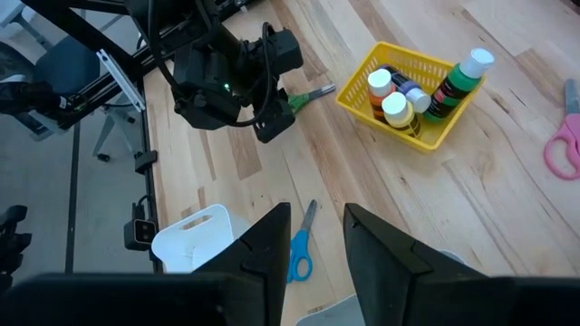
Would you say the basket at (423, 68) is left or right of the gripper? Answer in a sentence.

The answer is right.

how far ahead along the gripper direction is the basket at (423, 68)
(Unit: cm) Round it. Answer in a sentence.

That'd be 32cm.

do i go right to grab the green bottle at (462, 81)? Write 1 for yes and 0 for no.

1

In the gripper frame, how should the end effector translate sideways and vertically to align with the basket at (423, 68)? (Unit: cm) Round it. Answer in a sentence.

You'd move 17cm to the right and 4cm up.

